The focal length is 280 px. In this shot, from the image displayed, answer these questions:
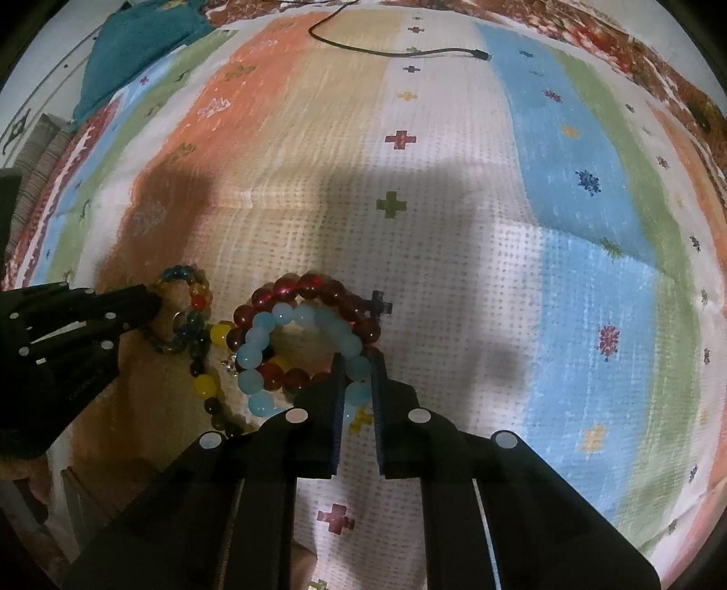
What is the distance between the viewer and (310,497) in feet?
0.369

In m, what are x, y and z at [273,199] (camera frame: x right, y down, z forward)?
(-0.055, -0.061, 0.159)

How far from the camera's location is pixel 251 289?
14.6 centimetres

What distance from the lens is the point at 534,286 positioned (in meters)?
0.125

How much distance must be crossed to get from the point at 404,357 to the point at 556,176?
16.1cm

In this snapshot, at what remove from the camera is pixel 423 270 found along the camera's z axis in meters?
0.137

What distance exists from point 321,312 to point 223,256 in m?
0.074

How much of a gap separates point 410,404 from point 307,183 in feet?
0.449

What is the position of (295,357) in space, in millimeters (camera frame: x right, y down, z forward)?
(-34, 30, 134)

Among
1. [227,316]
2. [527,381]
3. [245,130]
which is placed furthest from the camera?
[245,130]

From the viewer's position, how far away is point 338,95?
185 mm

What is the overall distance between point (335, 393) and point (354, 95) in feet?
0.705

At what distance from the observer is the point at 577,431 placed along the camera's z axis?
105 millimetres

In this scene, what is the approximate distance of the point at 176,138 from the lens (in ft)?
0.633

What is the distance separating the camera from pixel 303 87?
19.3 cm

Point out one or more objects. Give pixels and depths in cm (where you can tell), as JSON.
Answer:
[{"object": "pale blue bracelet", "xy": [259, 345]}, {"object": "striped cloth", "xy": [455, 227], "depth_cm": 13.9}]

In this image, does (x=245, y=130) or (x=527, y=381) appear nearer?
(x=527, y=381)

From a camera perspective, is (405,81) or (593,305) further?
(405,81)
